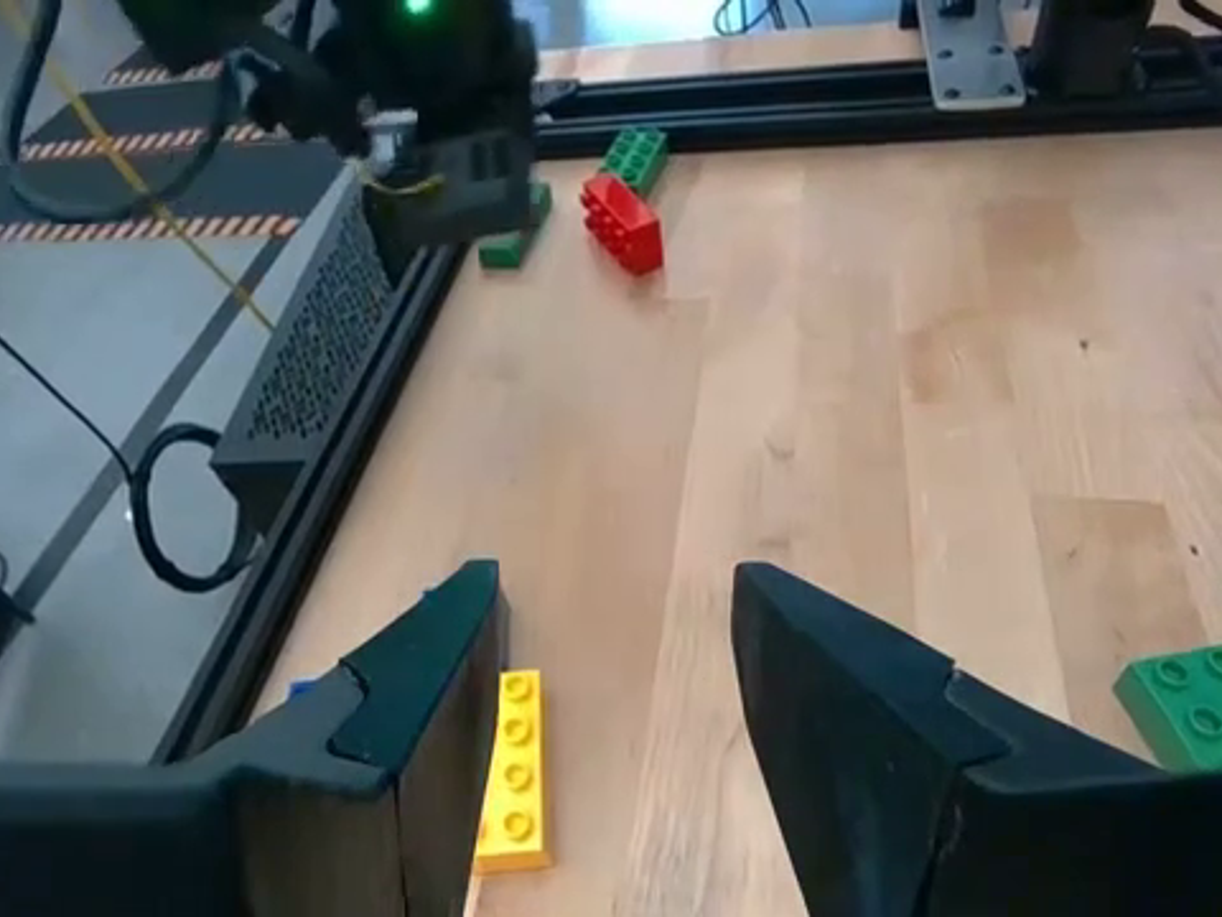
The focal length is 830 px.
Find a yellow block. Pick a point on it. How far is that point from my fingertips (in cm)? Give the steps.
Where the fingertips would meet: at (622, 611), depth ≈ 11.0 cm
Yellow block: at (515, 852), depth ≈ 26.3 cm
Ahead = object depth - fingertip depth = 26.3 - 11.0 = 15.3 cm
Right of the fingertips ≈ -2.0 cm
Down from the fingertips ≈ 10.4 cm
Straight-line distance = √(ahead² + right² + down²) = √(15.3² + (-2.0)² + 10.4²) = 18.6 cm
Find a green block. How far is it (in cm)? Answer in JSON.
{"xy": [1210, 722], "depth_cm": 24.9}
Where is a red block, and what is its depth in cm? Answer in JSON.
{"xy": [622, 220], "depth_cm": 46.3}
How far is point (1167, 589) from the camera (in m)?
0.30
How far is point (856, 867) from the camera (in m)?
0.07
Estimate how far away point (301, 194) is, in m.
2.39
